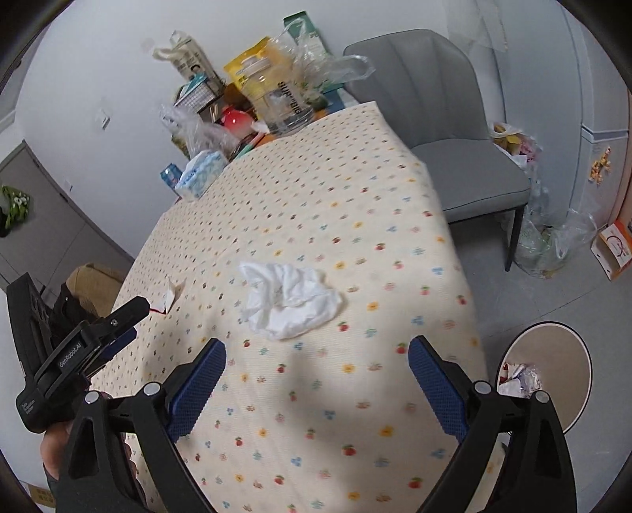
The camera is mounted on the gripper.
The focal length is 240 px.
Okay, the point at (x=176, y=155) versus the crumpled tissue at (x=288, y=302): which one's closer to the camera?
1. the point at (x=176, y=155)
2. the crumpled tissue at (x=288, y=302)
=> 2
distance from camera to the point at (x=244, y=395)?
1. 17.2 centimetres
2. 26.1 centimetres
=> 1
The point at (x=314, y=203) is it farther from camera than the point at (x=218, y=86)?
1. Yes
2. No
=> 2
The point at (x=326, y=351) is how far from the camera?
1. 25.7 centimetres
2. 16.7 centimetres
3. 39.6 centimetres
=> 2
Given 40 centimetres, is the point at (x=378, y=76) nearer the camera than that?
1. No
2. Yes
=> 1
